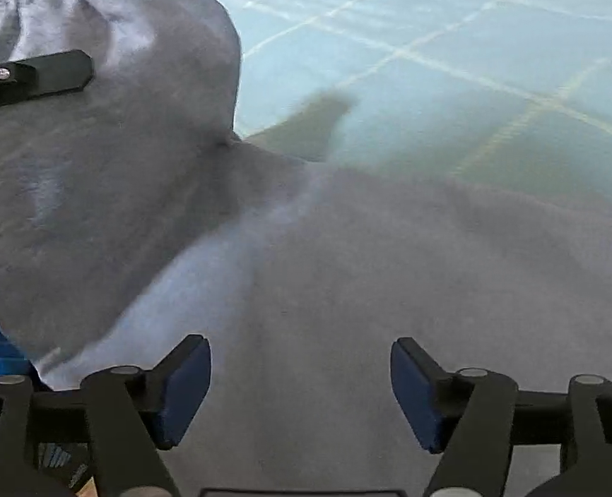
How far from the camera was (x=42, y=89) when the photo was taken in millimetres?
224

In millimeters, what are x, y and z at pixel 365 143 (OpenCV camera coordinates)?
(40, -70, 348)

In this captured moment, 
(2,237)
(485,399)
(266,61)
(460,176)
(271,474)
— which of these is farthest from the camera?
(266,61)

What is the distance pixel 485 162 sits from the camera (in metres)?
0.30

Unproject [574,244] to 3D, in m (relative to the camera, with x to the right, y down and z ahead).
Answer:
(0.124, -0.001, 0.221)

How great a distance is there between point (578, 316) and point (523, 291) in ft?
0.09

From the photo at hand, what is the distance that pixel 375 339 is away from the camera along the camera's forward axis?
22.6cm

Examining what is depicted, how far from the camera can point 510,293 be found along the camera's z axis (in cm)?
21.9

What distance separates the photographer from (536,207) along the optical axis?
241 mm

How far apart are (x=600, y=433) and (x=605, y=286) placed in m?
0.16

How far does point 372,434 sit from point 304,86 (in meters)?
0.33

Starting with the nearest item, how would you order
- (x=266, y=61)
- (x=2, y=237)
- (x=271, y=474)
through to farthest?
1. (x=271, y=474)
2. (x=2, y=237)
3. (x=266, y=61)

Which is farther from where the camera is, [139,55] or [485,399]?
[139,55]

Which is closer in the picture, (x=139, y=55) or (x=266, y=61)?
(x=139, y=55)

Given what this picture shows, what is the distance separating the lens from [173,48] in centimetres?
26.2

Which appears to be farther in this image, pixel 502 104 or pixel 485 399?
pixel 502 104

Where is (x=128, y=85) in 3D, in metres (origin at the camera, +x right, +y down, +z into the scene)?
(-0.092, -0.084, 0.252)

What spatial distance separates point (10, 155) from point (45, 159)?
0.02 metres

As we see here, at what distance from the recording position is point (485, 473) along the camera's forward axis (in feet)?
0.21

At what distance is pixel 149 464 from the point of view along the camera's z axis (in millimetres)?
67

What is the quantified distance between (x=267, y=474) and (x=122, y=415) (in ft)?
0.38

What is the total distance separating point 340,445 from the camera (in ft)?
0.60

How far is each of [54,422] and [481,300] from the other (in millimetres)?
185
